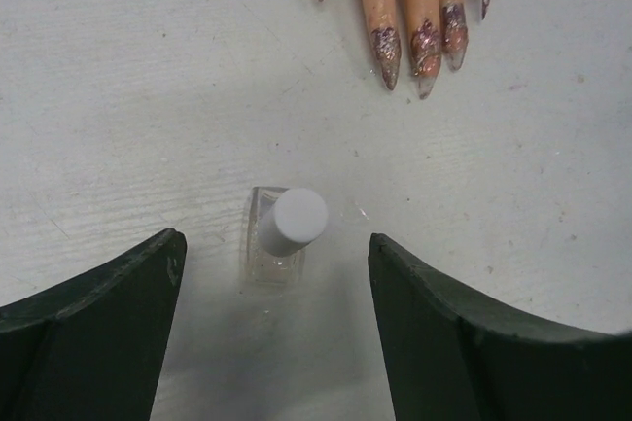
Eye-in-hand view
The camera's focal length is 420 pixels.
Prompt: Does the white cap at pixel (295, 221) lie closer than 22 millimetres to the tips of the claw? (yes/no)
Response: No

